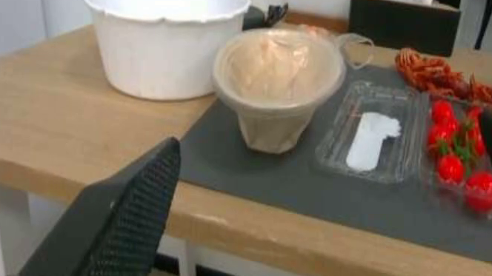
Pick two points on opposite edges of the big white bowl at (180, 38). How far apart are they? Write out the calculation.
Physical size ≈ 17.4 cm
Edges: (97, 38), (230, 38)
Size in the image = 230 − 97 = 133 px
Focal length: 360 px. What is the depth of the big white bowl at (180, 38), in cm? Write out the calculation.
Distance from the camera = focal length × physical size / size in the image = 360 × 17.4 / 133 = 47.1 cm
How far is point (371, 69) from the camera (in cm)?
66.7
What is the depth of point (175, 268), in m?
1.284
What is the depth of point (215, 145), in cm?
41.9
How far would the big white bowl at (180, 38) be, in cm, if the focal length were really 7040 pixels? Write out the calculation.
Distance from the camera = focal length × physical size / size in the image = 7040 × 17.4 / 133 = 921.0 cm
